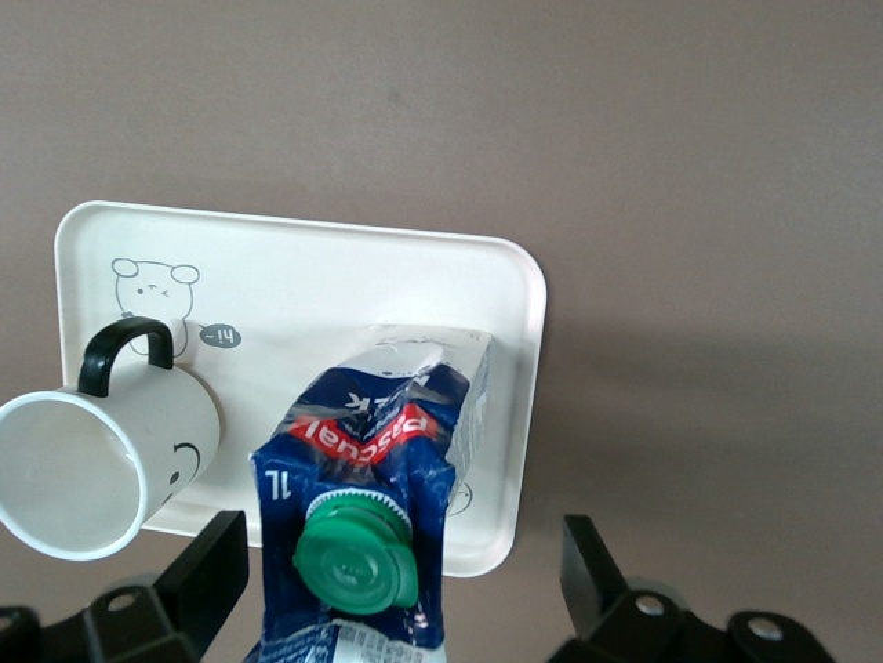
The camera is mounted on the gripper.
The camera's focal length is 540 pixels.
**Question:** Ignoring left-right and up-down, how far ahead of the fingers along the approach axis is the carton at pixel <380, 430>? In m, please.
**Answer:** The carton at pixel <380, 430> is 0.024 meters ahead.

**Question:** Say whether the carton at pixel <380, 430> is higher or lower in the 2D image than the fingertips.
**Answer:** The carton at pixel <380, 430> is higher in the 2D image.

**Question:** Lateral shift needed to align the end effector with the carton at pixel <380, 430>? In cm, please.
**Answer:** Around 1.1 centimeters left.

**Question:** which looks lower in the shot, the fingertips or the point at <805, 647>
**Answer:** The point at <805, 647> is lower in the shot.

